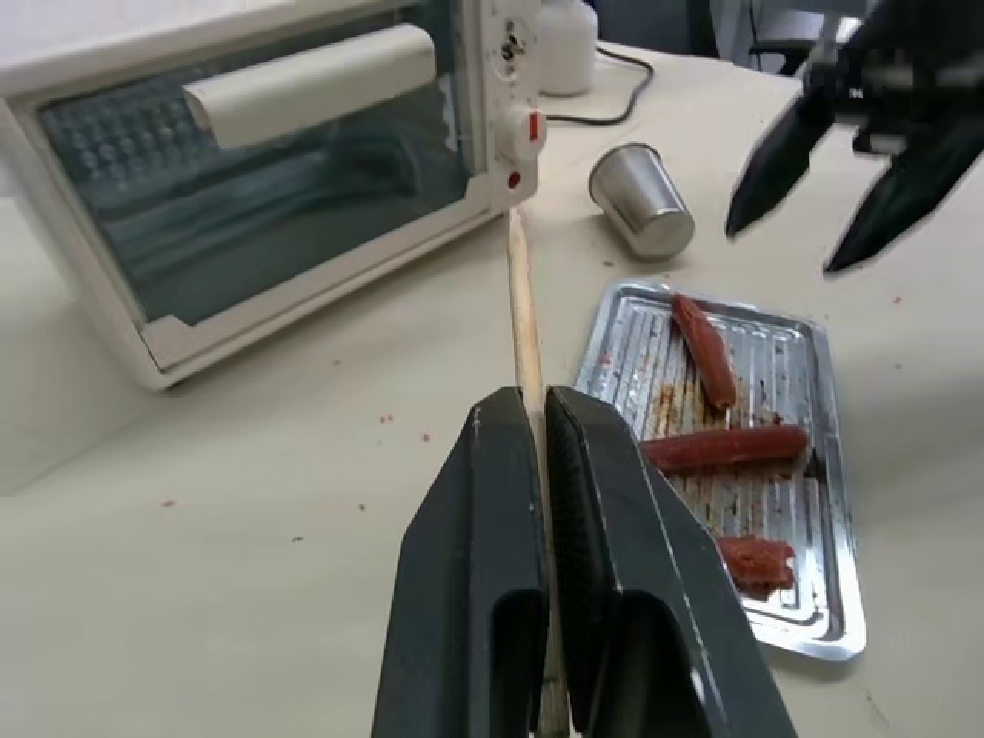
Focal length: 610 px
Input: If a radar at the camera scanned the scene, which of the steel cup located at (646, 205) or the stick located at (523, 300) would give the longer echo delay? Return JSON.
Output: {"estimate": "the steel cup"}
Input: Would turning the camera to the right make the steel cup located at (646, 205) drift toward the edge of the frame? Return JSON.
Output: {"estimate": "no"}
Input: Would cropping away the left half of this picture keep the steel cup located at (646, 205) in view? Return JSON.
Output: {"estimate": "yes"}
